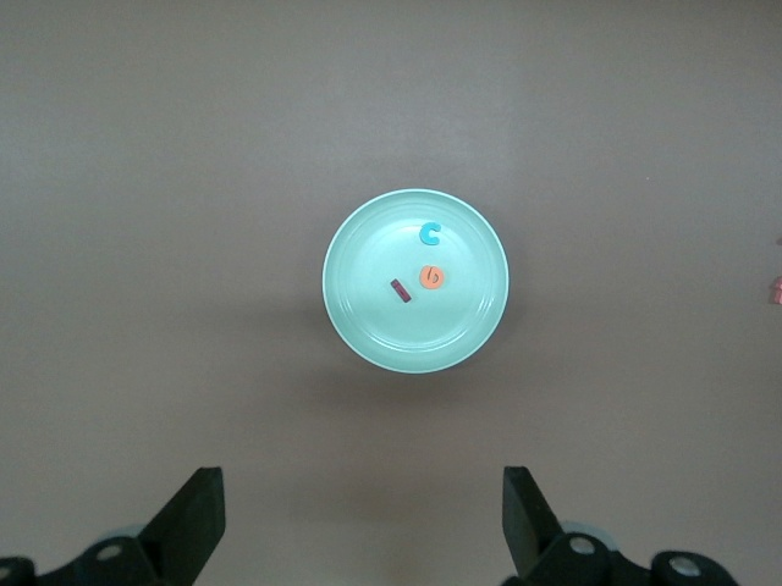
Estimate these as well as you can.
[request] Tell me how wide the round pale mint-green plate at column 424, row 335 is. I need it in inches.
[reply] 7.7 in
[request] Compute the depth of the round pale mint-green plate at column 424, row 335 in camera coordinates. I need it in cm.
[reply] 53.0 cm
